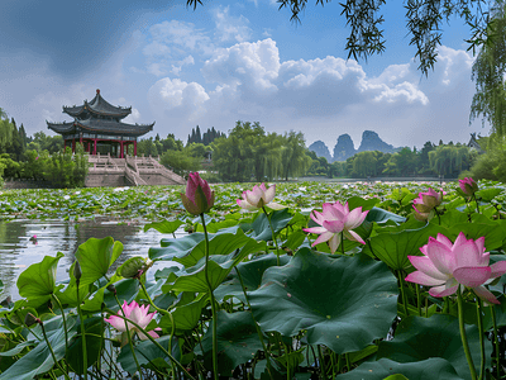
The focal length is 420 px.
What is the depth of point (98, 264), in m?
1.253
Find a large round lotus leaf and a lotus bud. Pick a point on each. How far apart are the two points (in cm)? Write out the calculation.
Large round lotus leaf: pixel (328, 299), depth ≈ 120.3 cm
Lotus bud: pixel (197, 195), depth ≈ 123.5 cm
Offset in the image plane ≈ 47.9 cm
Depth offset = 123.5 - 120.3 = 3.2 cm
Total distance = √(offset in the image plane² + depth offset²) = √(47.9² + 3.2²) = 48.0 cm
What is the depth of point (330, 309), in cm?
119.6
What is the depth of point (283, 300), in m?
1.193
